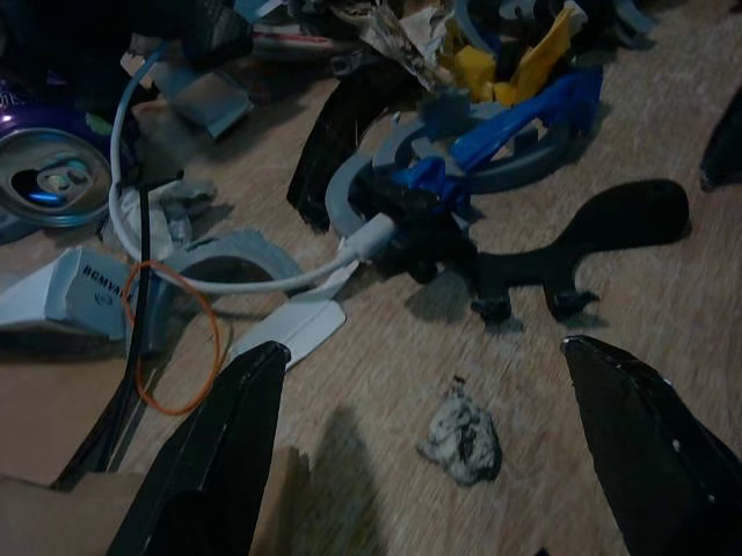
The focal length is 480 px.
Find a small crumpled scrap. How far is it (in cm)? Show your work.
Pixel: (460, 431)
Opposite edges: (432, 416), (500, 451)
Apparent span = sqrt((500 - 432)^2 + (451 - 416)^2) = 76 px
Actual span: about 2.0 cm
Depth = focal length * actual span / apparent span = 480 * 2.0 / 76 = 12.6 cm
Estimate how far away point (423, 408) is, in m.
0.136
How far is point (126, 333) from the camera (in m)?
0.167
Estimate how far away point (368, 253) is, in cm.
15.9
